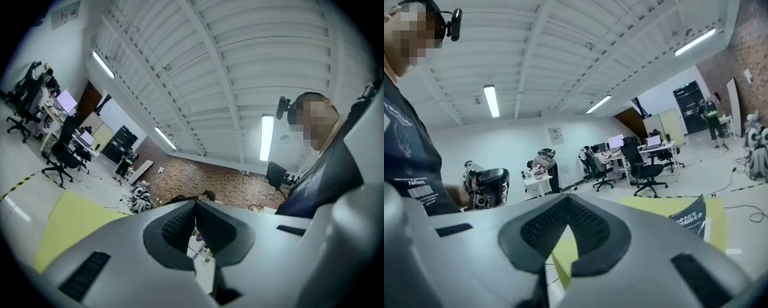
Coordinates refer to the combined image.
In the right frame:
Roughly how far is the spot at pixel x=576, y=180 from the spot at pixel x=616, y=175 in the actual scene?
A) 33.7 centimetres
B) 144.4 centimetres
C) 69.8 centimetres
B)
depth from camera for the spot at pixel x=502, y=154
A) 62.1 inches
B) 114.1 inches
B)
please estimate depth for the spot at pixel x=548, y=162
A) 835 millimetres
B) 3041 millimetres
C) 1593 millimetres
B)
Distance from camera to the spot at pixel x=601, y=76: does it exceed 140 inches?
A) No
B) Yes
A)
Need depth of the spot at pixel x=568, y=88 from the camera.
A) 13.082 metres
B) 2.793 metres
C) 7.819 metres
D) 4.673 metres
B)
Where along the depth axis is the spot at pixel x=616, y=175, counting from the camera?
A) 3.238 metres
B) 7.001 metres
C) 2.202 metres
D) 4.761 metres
A)
